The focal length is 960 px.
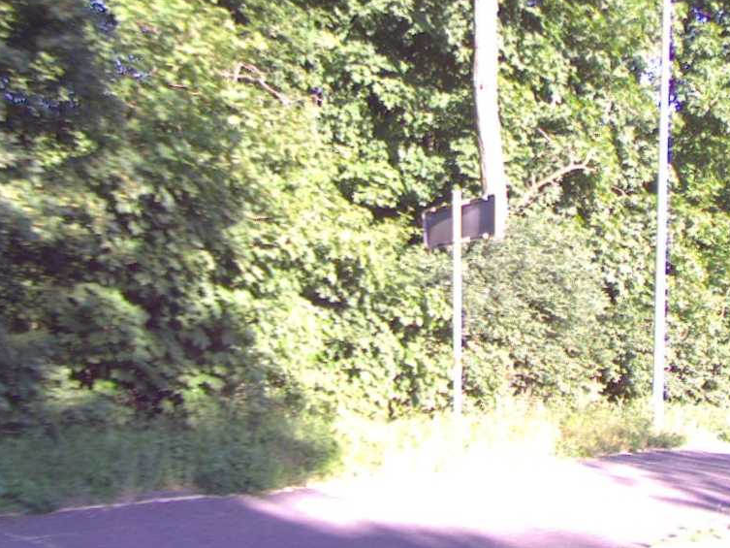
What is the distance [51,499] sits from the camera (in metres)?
7.34

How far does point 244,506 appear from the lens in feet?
26.2

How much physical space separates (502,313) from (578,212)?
13.3ft

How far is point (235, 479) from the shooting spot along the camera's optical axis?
8716 mm

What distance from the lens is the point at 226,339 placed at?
1090cm

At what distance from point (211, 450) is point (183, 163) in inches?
113

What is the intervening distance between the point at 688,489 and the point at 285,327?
4.74 metres

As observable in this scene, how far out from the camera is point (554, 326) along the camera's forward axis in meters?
14.7

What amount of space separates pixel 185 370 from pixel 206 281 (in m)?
0.99

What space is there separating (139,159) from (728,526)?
613cm

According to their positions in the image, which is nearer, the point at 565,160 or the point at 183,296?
the point at 183,296

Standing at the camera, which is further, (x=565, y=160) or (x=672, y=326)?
(x=672, y=326)

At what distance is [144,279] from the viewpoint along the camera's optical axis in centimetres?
993

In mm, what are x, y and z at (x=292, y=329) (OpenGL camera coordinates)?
(-932, -666, -12078)

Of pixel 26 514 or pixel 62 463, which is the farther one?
pixel 62 463

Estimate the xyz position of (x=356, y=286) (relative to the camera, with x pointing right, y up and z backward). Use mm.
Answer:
(-131, -165, -12650)

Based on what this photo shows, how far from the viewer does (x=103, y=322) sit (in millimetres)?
9349

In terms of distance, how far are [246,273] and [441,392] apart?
397cm

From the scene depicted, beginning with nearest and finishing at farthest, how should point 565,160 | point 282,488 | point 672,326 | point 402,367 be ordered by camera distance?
point 282,488
point 402,367
point 565,160
point 672,326

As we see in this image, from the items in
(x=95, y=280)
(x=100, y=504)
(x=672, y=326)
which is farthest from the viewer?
(x=672, y=326)

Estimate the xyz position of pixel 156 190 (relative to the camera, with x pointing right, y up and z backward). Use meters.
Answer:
(-2.10, 0.80, -9.60)

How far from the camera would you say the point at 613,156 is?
16.1 meters

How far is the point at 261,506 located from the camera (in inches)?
315
